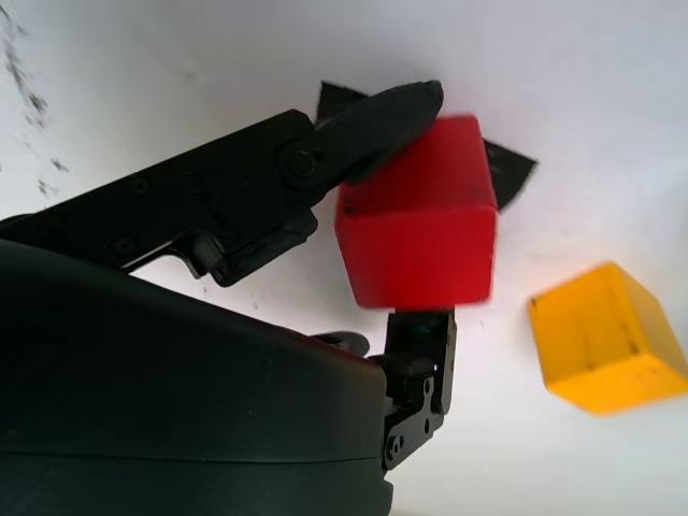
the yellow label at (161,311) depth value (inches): Not in the image.
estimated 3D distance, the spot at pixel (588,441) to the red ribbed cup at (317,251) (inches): Not in this picture.
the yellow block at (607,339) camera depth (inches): 7.0
